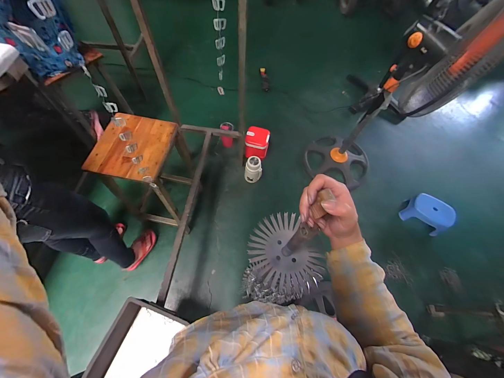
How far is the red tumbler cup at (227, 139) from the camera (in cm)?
165.3
